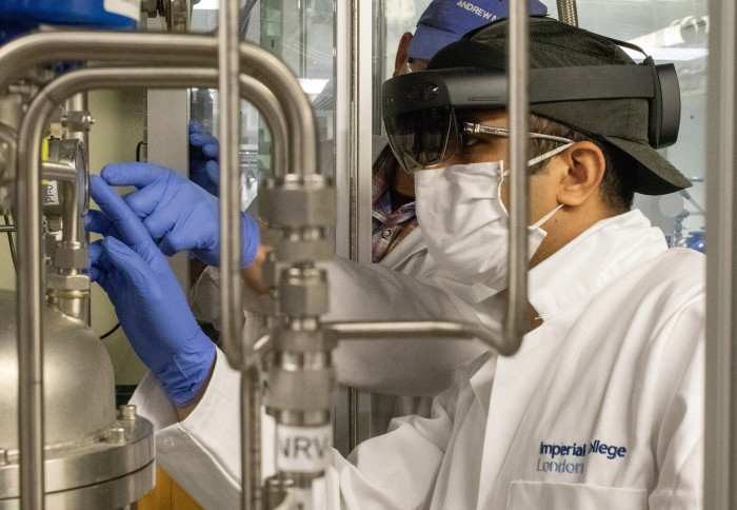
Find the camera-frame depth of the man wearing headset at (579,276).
about 1138 millimetres

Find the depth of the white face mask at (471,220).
about 1173 millimetres

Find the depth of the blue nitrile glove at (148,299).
about 1044 millimetres

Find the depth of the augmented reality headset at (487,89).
about 1121 millimetres

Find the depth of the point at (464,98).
about 1122 millimetres

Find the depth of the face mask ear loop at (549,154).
about 1152 millimetres

